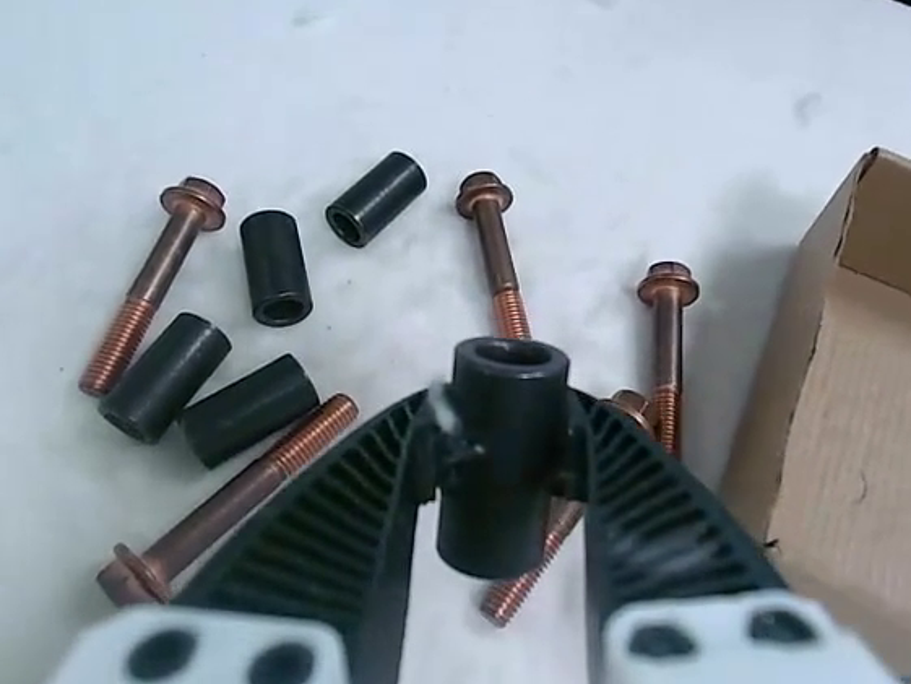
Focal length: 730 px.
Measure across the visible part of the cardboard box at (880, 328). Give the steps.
Physical span ≈ 14.8 cm
Edges: (880, 151), (880, 650)
Apparent span = 650 − 151 = 499 px
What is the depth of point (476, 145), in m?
0.294
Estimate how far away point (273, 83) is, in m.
0.296
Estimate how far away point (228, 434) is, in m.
0.198
